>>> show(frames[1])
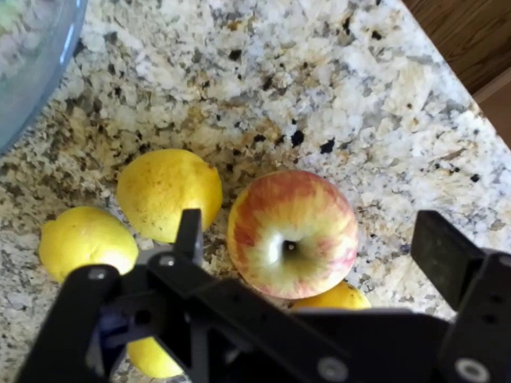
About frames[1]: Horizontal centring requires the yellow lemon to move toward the right.
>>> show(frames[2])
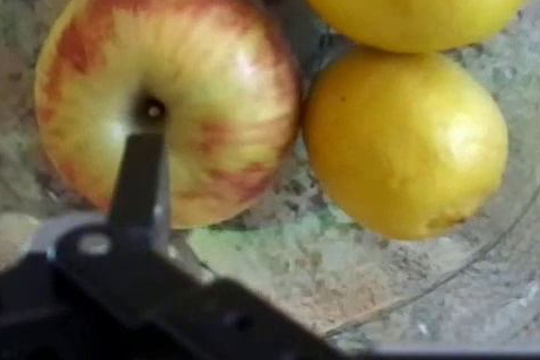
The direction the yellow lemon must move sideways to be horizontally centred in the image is left.
